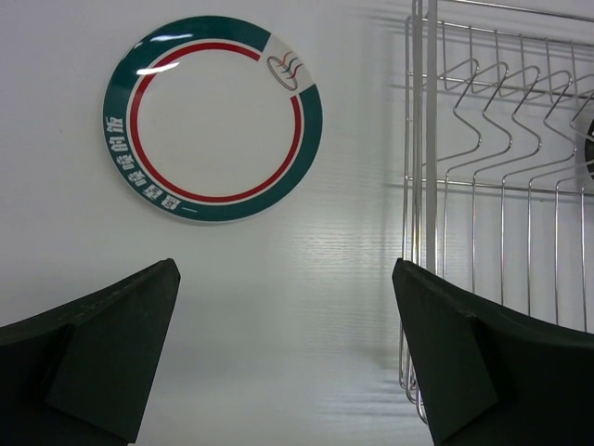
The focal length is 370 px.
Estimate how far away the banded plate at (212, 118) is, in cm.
34.0
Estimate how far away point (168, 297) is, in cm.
13.8
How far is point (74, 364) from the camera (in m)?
0.080
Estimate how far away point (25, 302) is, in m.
0.311
